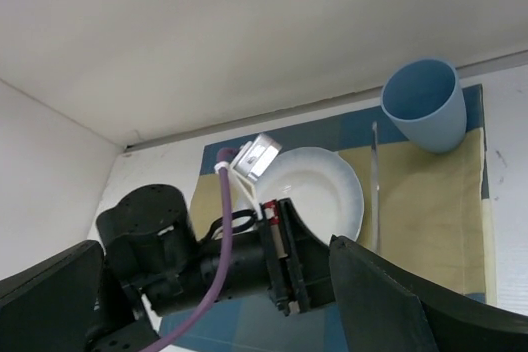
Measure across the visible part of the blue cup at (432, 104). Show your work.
Actual size ≈ 10.5 cm
Endpoints: (398, 70), (463, 135)
Size in the image = √((463 - 398)² + (135 - 70)²) = 92 px
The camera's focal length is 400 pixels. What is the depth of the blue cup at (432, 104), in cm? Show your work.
Distance from the camera = focal length × actual size / size in the image = 400 × 10.5 / 92 = 45.7 cm
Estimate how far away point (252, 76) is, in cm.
64.4
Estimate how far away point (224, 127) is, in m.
0.778
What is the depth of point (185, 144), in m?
0.837
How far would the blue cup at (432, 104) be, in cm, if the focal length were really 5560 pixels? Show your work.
Distance from the camera = focal length × actual size / size in the image = 5560 × 10.5 / 92 = 634.6 cm
